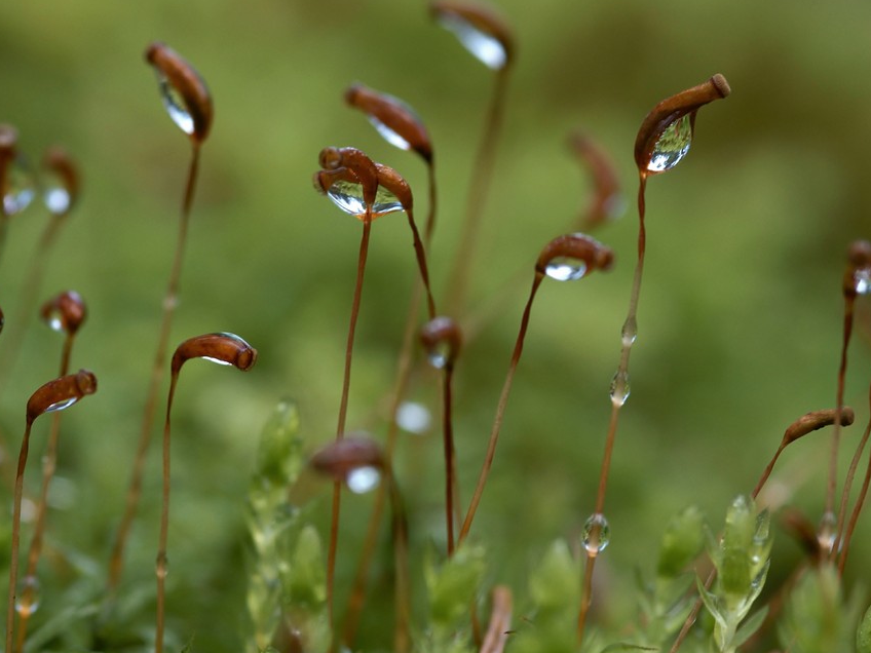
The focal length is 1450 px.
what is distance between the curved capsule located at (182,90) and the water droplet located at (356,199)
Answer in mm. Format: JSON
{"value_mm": 5}
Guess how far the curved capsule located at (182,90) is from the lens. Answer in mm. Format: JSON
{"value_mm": 36}
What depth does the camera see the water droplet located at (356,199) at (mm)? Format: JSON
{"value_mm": 35}
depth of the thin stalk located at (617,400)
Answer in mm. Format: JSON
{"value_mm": 35}
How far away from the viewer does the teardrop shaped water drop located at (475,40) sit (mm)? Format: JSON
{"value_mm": 44}
